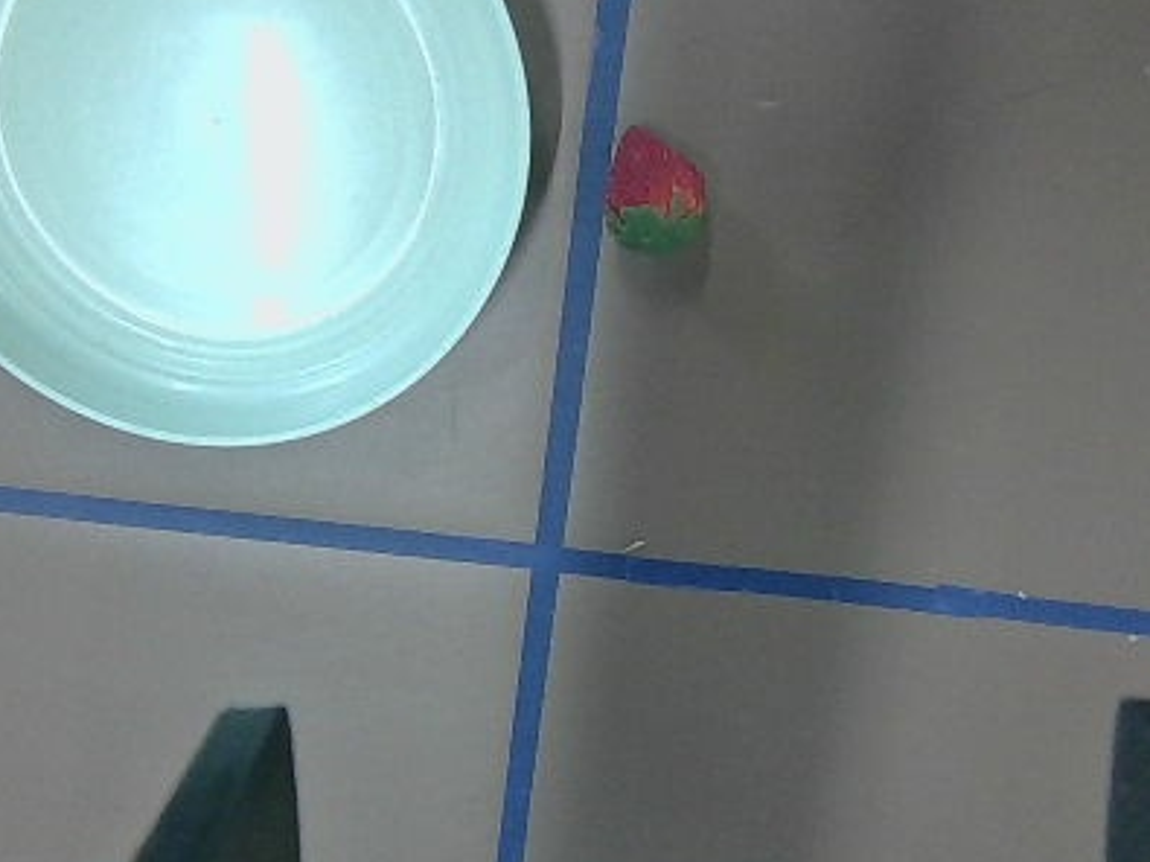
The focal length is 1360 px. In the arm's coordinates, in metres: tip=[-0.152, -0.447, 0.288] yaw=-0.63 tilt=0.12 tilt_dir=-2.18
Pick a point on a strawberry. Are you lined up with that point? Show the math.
Strawberry: at (653, 193)
Where the gripper would land: (656, 250)
Error right in the image ≈ 0.000 m
Error up in the image ≈ 0.017 m
Image right, in the arm's axes = (cos(yaw), sin(yaw)) = (cos(-0.63), sin(-0.63)) = (0.808, -0.589)
Image up, in the arm's axes = (-sin(yaw), cos(yaw)) = (0.589, 0.808)
Move = error right × image right + error up × image up = 0.000 × (0.808, -0.589) + 0.017 × (0.589, 0.808) = (0.010, 0.014) m
Target = tip + move = (-0.152, -0.447) + (0.010, 0.014) = (-0.142, -0.433) m
Distance to move = √(0.010² + 0.014²) = 0.017 m
Lined up (within 0.02 m)? 0.017 < 0.02, so yes
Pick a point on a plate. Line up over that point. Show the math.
Plate: at (193, 85)
Where the gripper would land: (656, 250)
Error right in the image ≈ -0.140 m
Error up in the image ≈ 0.049 m
Image right, in the arm's axes = (cos(yaw), sin(yaw)) = (cos(-0.63), sin(-0.63)) = (0.808, -0.589)
Image up, in the arm's axes = (-sin(yaw), cos(yaw)) = (0.589, 0.808)
Move = error right × image right + error up × image up = -0.140 × (0.808, -0.589) + 0.049 × (0.589, 0.808) = (-0.084, 0.122) m
Target = tip + move = (-0.152, -0.447) + (-0.084, 0.122) = (-0.236, -0.325) m
Distance to move = √((-0.084)² + 0.122²) = 0.148 m
Already lined up (within 0.02 m)? 0.148 ≥ 0.02, so no
